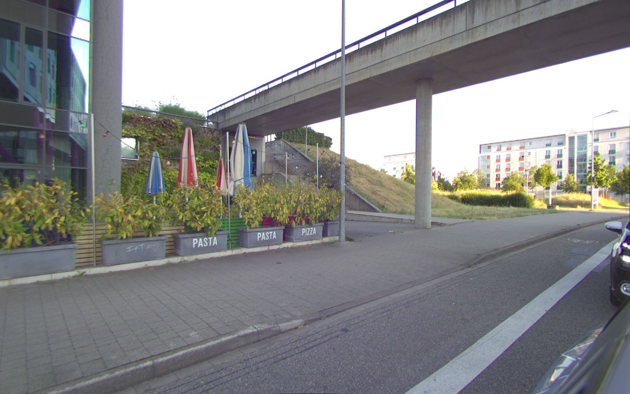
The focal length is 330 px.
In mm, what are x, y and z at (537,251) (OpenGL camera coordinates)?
(5698, -1401, -8186)

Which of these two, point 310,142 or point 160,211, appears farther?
point 310,142

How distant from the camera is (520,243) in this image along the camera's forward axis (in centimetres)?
875

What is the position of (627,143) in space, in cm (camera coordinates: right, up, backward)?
(7532, 1143, -7734)

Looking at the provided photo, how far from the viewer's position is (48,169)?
38.5 ft

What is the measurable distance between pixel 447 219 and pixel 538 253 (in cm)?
718

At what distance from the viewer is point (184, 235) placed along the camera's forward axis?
6.32 metres

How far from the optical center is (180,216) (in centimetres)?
651

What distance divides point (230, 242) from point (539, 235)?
9.38 m

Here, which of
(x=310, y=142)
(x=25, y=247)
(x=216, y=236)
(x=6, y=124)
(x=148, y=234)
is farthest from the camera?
(x=310, y=142)

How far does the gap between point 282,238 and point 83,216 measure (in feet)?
13.1

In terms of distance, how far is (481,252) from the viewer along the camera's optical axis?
737cm

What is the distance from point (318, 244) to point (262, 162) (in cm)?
1655

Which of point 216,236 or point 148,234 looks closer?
point 148,234

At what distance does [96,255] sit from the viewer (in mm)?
5749

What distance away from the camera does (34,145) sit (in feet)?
37.7

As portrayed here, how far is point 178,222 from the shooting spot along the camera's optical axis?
6.61m

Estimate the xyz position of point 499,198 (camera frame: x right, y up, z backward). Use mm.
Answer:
(19372, -496, -33453)

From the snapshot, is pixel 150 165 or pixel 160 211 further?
pixel 150 165

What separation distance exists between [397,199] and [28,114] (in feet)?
67.7

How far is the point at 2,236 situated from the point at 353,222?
11.9 metres

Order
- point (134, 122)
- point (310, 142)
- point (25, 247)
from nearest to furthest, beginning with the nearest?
point (25, 247) → point (134, 122) → point (310, 142)

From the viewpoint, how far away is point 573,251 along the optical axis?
26.9 ft
